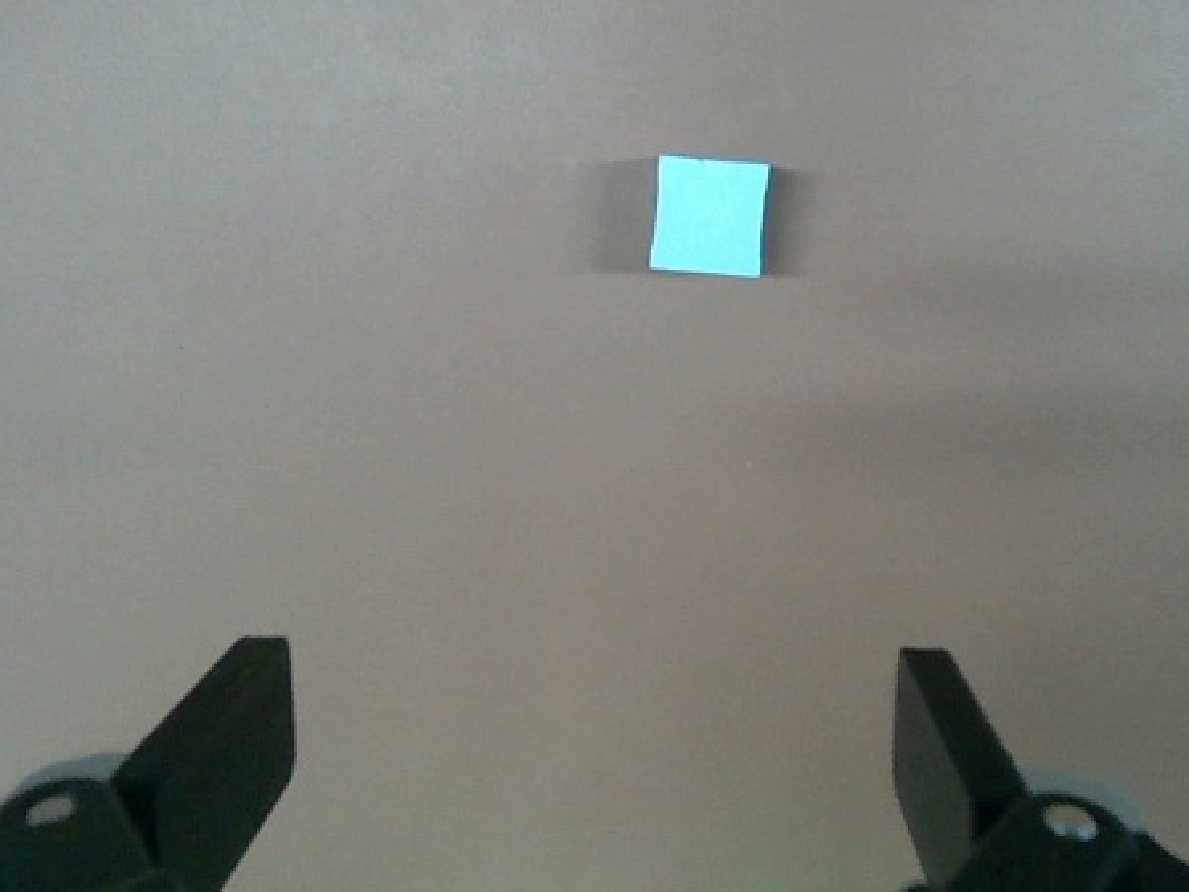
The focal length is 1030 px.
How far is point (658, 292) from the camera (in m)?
0.617
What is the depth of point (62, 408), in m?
0.640
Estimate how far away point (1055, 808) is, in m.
0.109
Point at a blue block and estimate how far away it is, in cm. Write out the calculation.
Location: (708, 228)
Edge pixels: (704, 274), (714, 163)
Apparent span = √((714 - 704)² + (274 - 163)²) = 111 px
Real span ≈ 5.9 cm
Distance = focal length × real span / apparent span = 1030 × 5.9 / 111 = 54.7 cm
